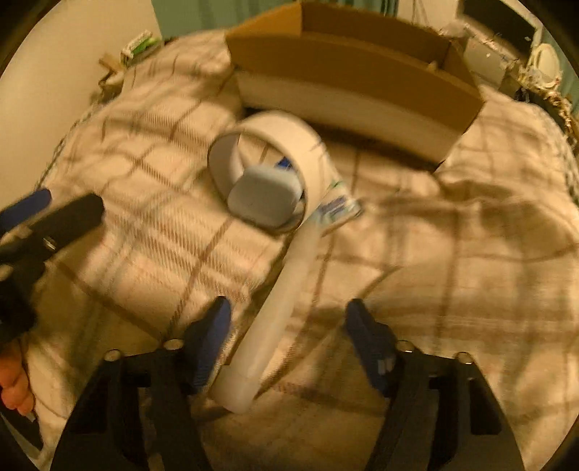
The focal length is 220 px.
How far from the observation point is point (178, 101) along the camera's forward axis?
0.165m

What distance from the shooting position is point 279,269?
146 mm

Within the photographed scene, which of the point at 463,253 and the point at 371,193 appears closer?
the point at 463,253

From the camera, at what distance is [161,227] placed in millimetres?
115

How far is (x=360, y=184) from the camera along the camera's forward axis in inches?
6.84

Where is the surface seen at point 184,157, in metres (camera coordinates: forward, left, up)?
(0.153, 0.083, 0.068)

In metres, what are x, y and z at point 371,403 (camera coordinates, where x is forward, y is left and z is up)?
(0.076, -0.036, -0.071)

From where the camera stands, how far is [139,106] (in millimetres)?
153

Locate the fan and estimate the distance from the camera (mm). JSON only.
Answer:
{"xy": [264, 181], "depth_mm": 155}

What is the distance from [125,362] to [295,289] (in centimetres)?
9.3

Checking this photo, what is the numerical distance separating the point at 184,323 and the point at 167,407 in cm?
6.4

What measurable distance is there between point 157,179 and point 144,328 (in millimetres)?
103

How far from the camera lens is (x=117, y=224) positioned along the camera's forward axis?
10.3 cm

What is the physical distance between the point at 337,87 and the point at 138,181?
0.536 ft

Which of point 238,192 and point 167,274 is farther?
point 238,192

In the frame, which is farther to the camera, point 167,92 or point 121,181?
point 167,92

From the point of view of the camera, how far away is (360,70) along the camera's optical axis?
11.7 cm

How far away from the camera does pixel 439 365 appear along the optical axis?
6.2cm
